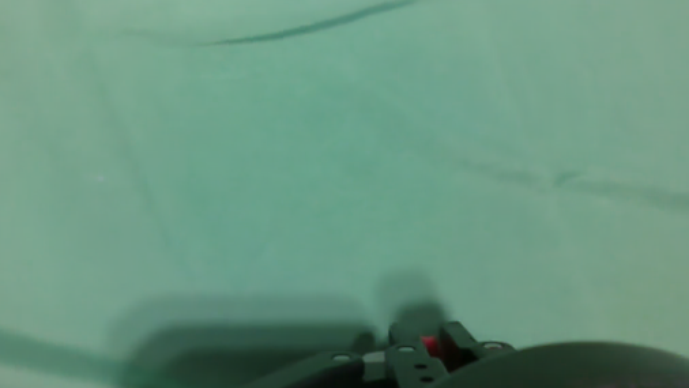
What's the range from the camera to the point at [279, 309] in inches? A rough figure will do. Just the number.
10
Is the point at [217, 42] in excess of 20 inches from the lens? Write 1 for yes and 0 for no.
0
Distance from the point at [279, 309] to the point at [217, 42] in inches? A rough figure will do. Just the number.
4
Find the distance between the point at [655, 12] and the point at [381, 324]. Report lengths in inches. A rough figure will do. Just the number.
9
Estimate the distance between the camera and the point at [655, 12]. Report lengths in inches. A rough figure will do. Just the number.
13
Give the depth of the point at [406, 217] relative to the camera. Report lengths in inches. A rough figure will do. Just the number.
11
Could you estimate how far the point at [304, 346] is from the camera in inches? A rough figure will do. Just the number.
10
